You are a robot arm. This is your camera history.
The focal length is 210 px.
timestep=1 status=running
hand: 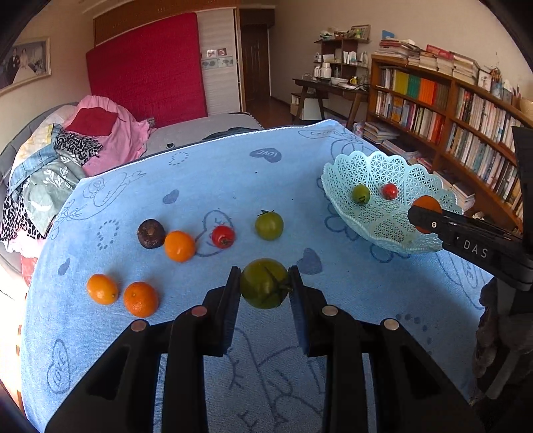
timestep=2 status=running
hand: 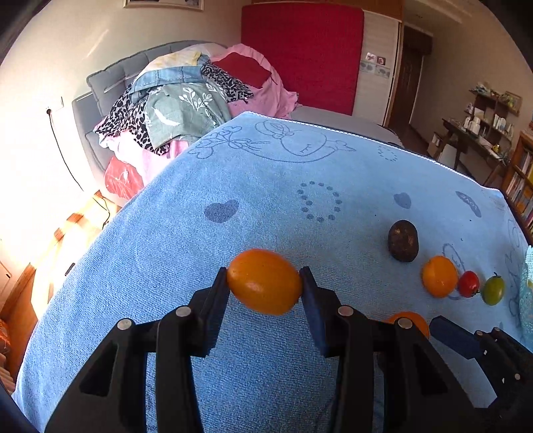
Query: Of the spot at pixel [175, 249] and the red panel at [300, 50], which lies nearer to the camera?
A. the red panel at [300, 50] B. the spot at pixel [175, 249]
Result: B
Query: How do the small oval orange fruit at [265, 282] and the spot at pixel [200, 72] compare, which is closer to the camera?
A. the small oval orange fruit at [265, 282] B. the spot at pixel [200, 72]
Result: A
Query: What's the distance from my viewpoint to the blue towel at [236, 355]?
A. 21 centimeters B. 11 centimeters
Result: B
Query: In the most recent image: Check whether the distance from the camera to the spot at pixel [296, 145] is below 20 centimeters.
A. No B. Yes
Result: A
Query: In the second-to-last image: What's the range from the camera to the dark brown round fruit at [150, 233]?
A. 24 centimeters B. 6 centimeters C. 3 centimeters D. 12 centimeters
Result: A
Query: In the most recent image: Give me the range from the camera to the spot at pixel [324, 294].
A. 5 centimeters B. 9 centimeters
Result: B
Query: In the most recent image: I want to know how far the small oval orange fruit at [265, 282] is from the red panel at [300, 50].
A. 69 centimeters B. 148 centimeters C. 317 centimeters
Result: C
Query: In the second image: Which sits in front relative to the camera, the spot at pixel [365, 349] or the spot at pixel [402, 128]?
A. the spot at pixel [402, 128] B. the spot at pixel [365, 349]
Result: B
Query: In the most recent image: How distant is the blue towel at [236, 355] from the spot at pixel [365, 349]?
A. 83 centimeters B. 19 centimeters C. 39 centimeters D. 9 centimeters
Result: D
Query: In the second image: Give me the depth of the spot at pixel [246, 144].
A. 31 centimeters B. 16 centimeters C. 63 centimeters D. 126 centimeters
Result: A
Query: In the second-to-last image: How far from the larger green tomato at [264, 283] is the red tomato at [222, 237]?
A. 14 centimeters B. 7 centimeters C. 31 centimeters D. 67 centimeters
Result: A
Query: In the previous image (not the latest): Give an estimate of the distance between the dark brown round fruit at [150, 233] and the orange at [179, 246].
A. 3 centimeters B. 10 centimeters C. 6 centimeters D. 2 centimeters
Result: C
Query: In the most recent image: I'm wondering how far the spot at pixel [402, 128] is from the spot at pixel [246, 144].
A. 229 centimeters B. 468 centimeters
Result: B
